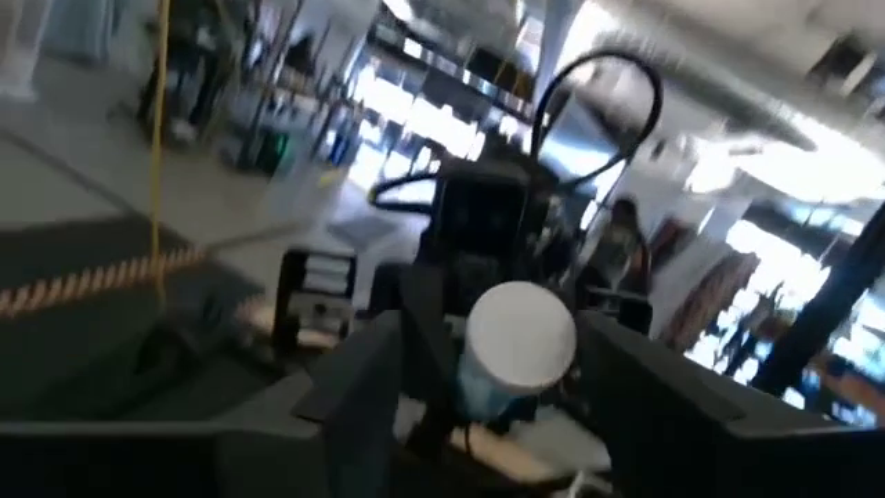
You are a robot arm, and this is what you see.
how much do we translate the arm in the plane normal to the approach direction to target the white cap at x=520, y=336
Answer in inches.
right 0.3 / down 0.0
